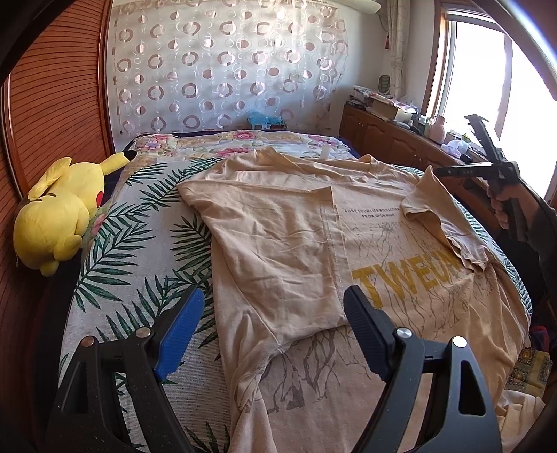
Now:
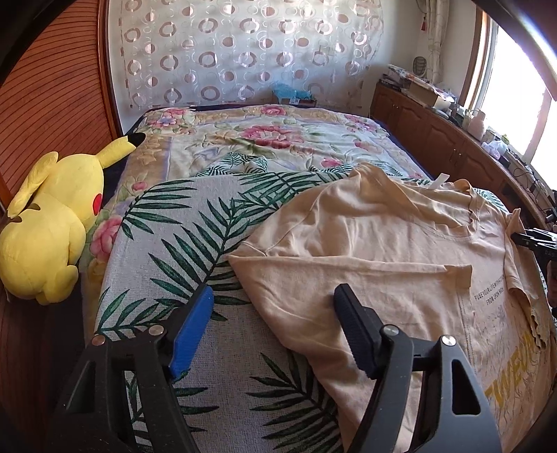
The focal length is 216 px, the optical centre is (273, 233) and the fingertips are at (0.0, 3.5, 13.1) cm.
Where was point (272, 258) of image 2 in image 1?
[194, 180]
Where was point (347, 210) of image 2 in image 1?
[244, 168]
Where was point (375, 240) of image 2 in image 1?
[259, 180]
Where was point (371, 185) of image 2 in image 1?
[264, 156]
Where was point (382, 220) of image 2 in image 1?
[268, 173]
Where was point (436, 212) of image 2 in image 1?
[316, 168]
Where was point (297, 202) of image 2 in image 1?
[216, 166]
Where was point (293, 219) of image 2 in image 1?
[212, 171]
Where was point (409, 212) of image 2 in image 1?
[291, 169]
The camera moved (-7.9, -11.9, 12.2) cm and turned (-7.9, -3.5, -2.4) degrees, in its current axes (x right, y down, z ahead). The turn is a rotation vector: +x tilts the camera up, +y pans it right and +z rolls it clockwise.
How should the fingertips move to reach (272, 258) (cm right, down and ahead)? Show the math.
Match in image 1: (194, 180)
Lens distortion: small
Corrected for the turn = (194, 180) rotated by (7.9, 3.5, 2.4) degrees = (208, 145)
Disparity in y = 145 - 258 = -113 px
Pixels from centre = 145 - 233 = -88 px
Depth = (focal length * move down - pixels from centre * move ahead) / disparity = (216 * (-11.9) - (-88) * 12.2) / (-113) = (-2570.4 - (-1073.6)) / (-113) = -1496.8 / (-113) = 13.2 cm
Right of the camera = (x - centre x) * depth / focal length = (272 - 273) * 13.2 / 216 = -0.1 cm
Down from the camera = (y - centre y) * depth / focal length = (258 - 233) * 13.2 / 216 = 1.5 cm
From the fingertips = (right, down, depth) - fingertips = (-0.1, 1.5, 13.2) - (0.0, 3.5, 13.1) = (-0.1, -2.0, 0.1) cm
Between the fingers? maybe
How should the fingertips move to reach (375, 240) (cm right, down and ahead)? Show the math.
Match in image 1: (259, 180)
Lens distortion: too large to triangulate
Depth: about 15.2 cm
Right of the camera: about 7.9 cm
Down from the camera: about 0.5 cm
From the fingertips = (right, down, depth) - fingertips = (7.9, 0.5, 15.2) - (0.0, 3.5, 13.1) = (7.9, -3.0, 2.1) cm
Between the fingers? no
